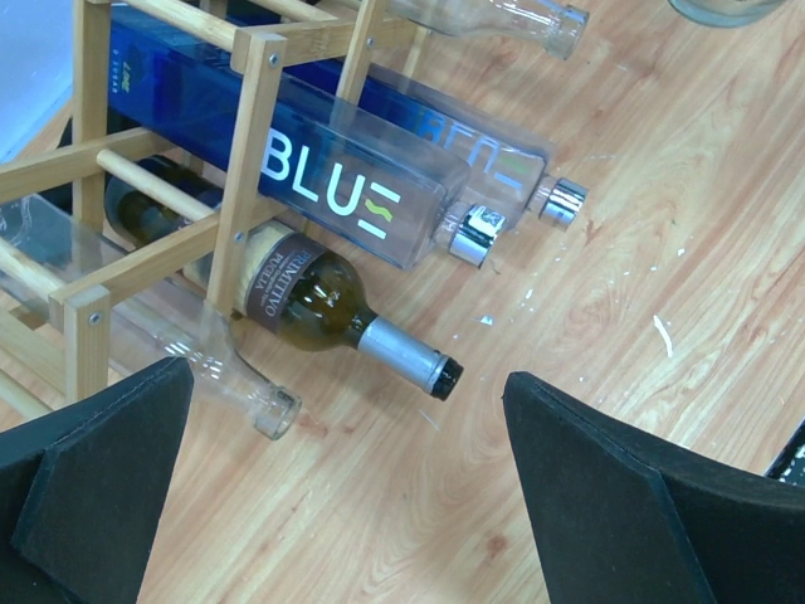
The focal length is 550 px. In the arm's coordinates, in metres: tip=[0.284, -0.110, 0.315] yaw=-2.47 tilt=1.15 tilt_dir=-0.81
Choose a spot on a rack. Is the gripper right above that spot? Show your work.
Rack: pixel (317, 37)
Going straight down, the gripper lands at: (416, 432)
Error right in the image ≈ -0.040 m
Error up in the image ≈ 0.209 m
Image right, in the arm's axes = (cos(yaw), sin(yaw)) = (cos(-2.47), sin(-2.47)) = (-0.783, -0.622)
Image up, in the arm's axes = (-sin(yaw), cos(yaw)) = (0.622, -0.783)
Move = error right × image right + error up × image up = -0.040 × (-0.783, -0.622) + 0.209 × (0.622, -0.783) = (0.161, -0.139) m
New position = tip + move = (0.284, -0.110) + (0.161, -0.139) = (0.445, -0.249) m
Distance to move = √(0.161² + (-0.139)²) = 0.213 m
Lined up (within 0.02 m)? 0.213 ≥ 0.02, so no
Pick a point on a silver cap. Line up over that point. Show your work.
Silver cap: pixel (481, 225)
Going straight down, the gripper lands at: (416, 432)
Error right in the image ≈ 0.048 m
Error up in the image ≈ 0.105 m
Image right, in the arm's axes = (cos(yaw), sin(yaw)) = (cos(-2.47), sin(-2.47)) = (-0.783, -0.622)
Image up, in the arm's axes = (-sin(yaw), cos(yaw)) = (0.622, -0.783)
Move = error right × image right + error up × image up = 0.048 × (-0.783, -0.622) + 0.105 × (0.622, -0.783) = (0.028, -0.112) m
New position = tip + move = (0.284, -0.110) + (0.028, -0.112) = (0.312, -0.222) m
Distance to move = √(0.028² + (-0.112)²) = 0.115 m
Lined up before moving (within 0.02 m)? 0.115 ≥ 0.02, so no
